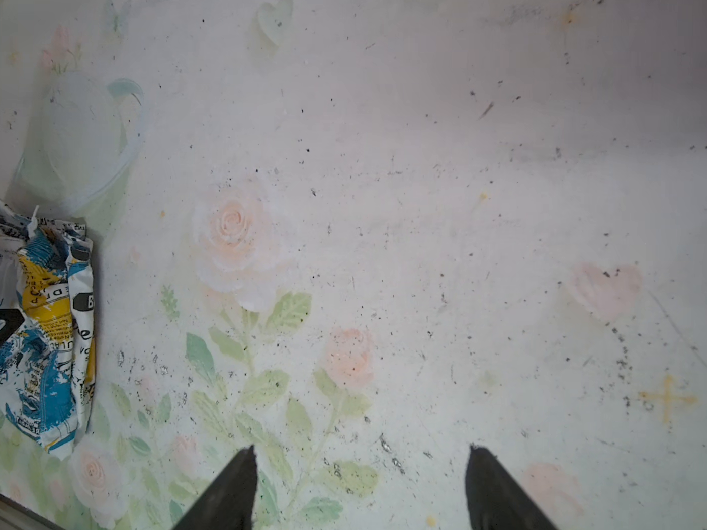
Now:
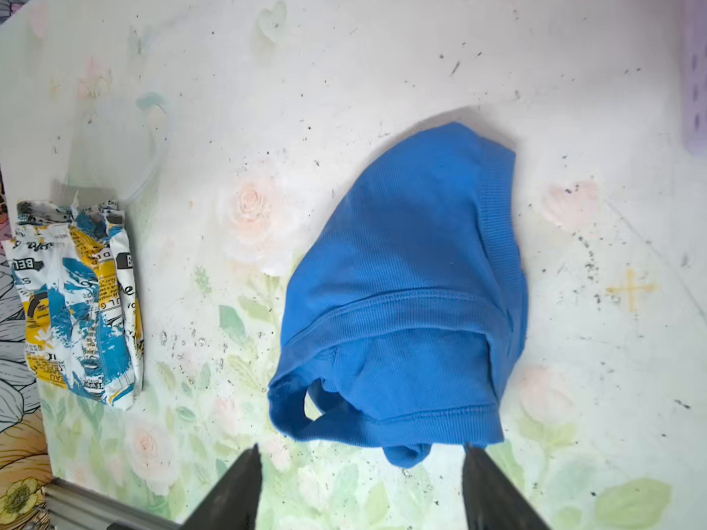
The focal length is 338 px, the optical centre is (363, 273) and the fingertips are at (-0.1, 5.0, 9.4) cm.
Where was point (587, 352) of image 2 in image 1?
[608, 459]
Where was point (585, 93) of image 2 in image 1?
[640, 164]
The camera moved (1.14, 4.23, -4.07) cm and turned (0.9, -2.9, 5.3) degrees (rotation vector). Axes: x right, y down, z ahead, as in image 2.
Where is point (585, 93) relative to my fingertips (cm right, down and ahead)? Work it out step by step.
Same point in image 1: (640, 164)
Lens distortion: small
Corrected for the turn = (640, 164) rotated by (-0.9, 2.9, -5.3) degrees = (656, 138)
Shift in x = 656 - 585 = 71 px
Pixels from centre = 656 - 363 = 293 px
Depth = (focal length * move right - pixels from centre * move ahead) / shift = (338 * 1.14 - 293 * (-4.07)) / 71 = (385.32 - (-1192.51)) / 71 = 1577.83 / 71 = 22.2 cm
Right of the camera: about 14.6 cm
Down from the camera: about -11.1 cm
From the fingertips = (right, down, depth) - fingertips = (14.6, -11.1, 22.2) - (-0.1, 5.0, 9.4) = (14.7, -16.1, 12.8) cm
Between the fingers? no
